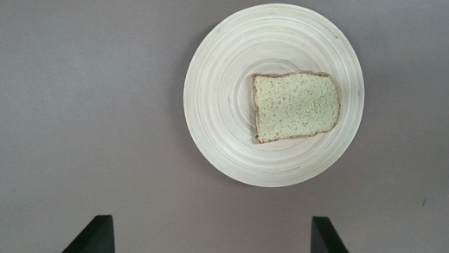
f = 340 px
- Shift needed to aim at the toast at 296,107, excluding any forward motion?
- The offset is 11 cm to the right and 3 cm up.
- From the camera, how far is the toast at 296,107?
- Its depth is about 56 cm.
